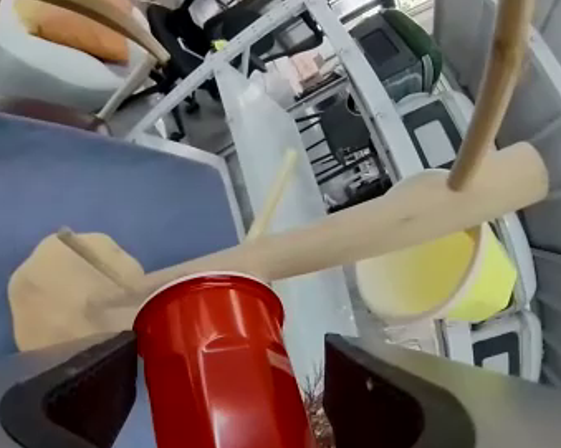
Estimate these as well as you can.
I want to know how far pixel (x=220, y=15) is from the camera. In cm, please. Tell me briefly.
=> Looking through the camera, pixel (x=220, y=15) is about 117.4 cm away.
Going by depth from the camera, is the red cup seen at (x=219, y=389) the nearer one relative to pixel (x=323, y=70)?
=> yes
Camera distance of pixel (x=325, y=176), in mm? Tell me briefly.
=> From the lens, pixel (x=325, y=176) is about 2255 mm away.
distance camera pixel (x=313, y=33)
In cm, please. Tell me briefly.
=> Pixel (x=313, y=33) has a depth from the camera of 118.9 cm.
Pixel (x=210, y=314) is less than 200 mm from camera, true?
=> yes
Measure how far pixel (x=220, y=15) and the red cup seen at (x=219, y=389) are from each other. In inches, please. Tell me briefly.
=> Going straight from pixel (x=220, y=15) to the red cup seen at (x=219, y=389) covers 67.2 in.
